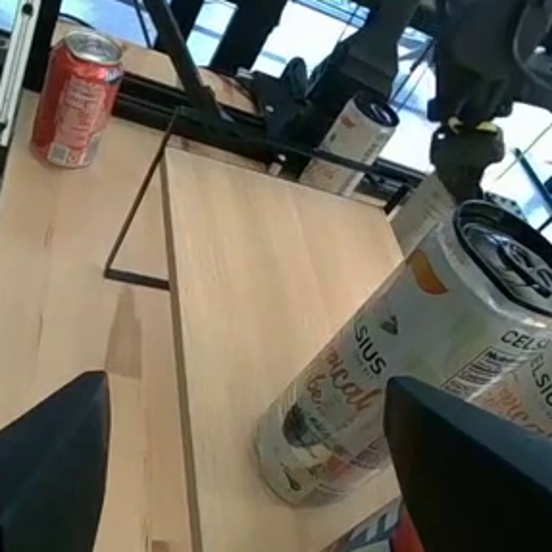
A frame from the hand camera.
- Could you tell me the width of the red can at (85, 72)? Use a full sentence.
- The red can at (85, 72) is approximately 6.2 cm in width.
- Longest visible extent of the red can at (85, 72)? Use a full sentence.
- At full length, the red can at (85, 72) measures close to 12.6 cm.
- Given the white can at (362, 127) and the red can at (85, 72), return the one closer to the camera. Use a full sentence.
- The white can at (362, 127) and the red can at (85, 72) differ in depth, and the closer of them is the red can.
